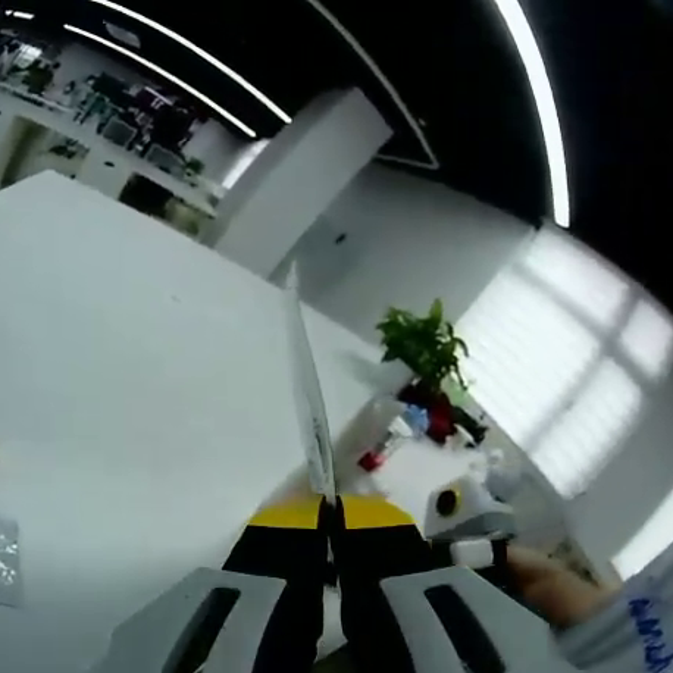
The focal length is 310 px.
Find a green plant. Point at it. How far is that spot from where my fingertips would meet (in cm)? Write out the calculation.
Where the fingertips would meet: pixel (314, 482), depth ≈ 12.4 cm
Green plant: pixel (426, 344), depth ≈ 108.9 cm
Ahead = object depth − fingertip depth = 108.9 − 12.4 = 96.5 cm
Right of the fingertips ≈ 38.8 cm
Down from the fingertips ≈ -11.5 cm
Distance = √(ahead² + right² + down²) = √(96.5² + 38.8² + (-11.5)²) = 104.6 cm
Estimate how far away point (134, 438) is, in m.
0.25
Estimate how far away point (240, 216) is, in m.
2.44
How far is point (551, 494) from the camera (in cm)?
152.6
